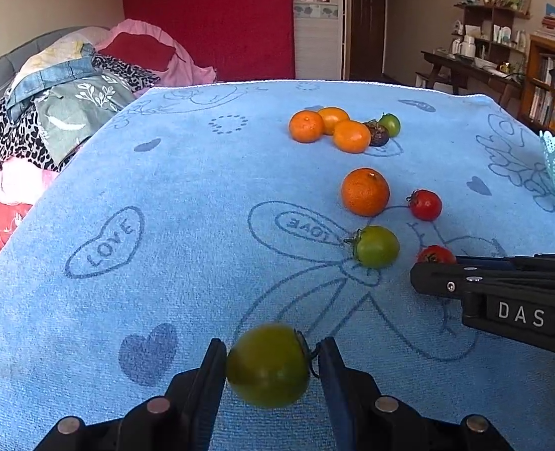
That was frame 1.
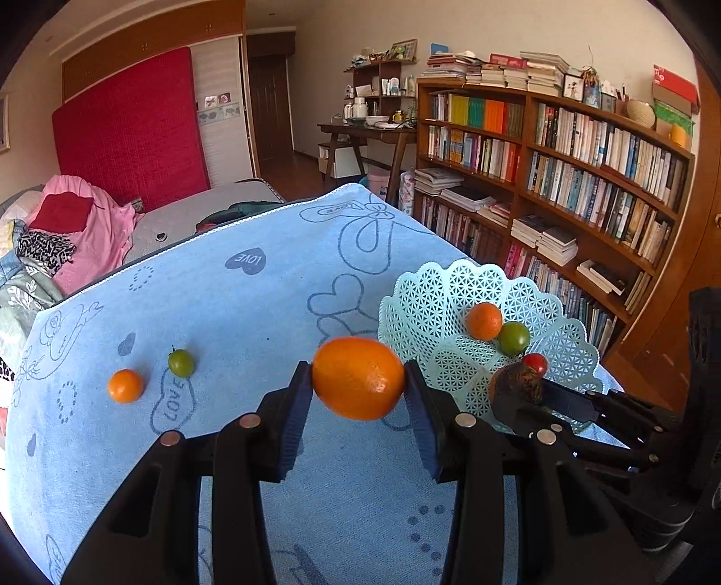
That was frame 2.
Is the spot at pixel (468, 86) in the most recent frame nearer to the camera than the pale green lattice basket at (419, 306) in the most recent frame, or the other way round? the pale green lattice basket at (419, 306) in the most recent frame
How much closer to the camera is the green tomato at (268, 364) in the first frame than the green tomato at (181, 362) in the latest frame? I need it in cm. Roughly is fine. 13 centimeters
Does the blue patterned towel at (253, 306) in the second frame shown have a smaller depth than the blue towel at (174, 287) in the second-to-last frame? nope
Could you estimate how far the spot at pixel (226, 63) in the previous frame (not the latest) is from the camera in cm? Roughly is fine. around 288 centimeters
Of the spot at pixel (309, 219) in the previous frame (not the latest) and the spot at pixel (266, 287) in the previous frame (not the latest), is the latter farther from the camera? nope
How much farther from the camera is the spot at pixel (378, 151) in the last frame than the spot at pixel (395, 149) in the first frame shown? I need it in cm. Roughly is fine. 217 centimeters
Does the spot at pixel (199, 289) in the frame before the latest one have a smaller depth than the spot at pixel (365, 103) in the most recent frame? yep
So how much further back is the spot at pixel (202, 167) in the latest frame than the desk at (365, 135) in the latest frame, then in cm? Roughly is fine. around 60 centimeters
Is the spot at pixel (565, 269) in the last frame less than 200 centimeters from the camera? yep
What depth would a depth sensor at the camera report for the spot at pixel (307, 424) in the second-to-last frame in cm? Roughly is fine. around 12 centimeters
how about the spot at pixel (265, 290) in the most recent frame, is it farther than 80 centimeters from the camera nope
